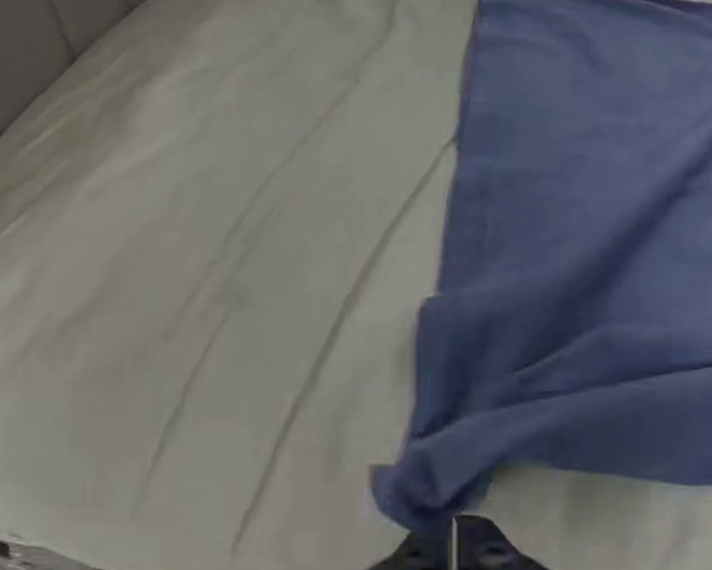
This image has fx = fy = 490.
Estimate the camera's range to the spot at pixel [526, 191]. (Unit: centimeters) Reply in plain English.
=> The distance between the lens and the spot at pixel [526, 191] is 25 centimeters.
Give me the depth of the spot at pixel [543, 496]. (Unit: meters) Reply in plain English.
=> The depth of the spot at pixel [543, 496] is 0.15 meters.
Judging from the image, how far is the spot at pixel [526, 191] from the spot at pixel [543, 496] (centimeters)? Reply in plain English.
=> The spot at pixel [526, 191] and the spot at pixel [543, 496] sit about 16 centimeters from each other.
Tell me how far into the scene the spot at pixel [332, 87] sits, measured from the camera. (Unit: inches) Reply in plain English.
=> The depth of the spot at pixel [332, 87] is 14 inches.
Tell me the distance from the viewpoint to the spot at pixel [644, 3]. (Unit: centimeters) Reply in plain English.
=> The spot at pixel [644, 3] appears at a camera distance of 38 centimeters.
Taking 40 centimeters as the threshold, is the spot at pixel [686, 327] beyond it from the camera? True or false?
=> False.
